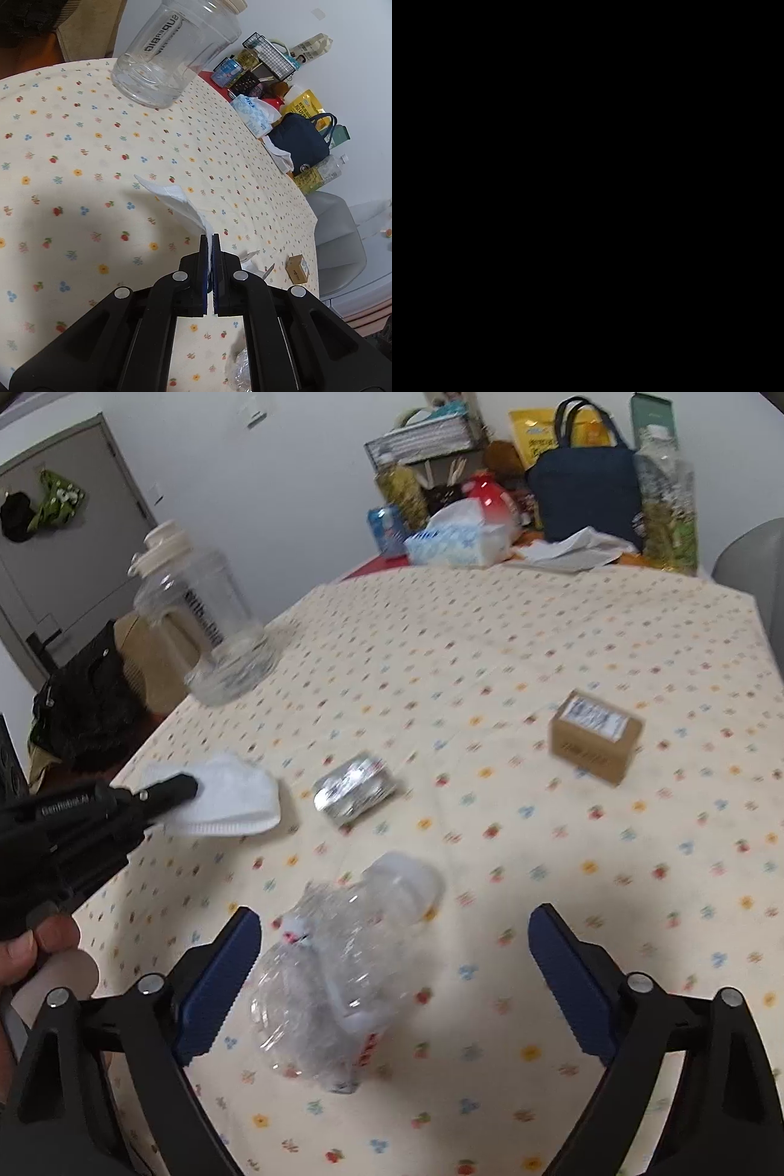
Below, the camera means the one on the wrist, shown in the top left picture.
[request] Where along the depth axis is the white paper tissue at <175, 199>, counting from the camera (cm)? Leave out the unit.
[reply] 14
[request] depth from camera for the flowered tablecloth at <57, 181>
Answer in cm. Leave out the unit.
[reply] 11
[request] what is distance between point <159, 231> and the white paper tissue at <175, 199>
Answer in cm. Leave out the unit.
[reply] 4
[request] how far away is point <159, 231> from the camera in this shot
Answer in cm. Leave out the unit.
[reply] 16
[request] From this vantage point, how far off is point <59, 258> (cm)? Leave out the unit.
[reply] 9
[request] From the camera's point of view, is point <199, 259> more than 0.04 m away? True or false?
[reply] True
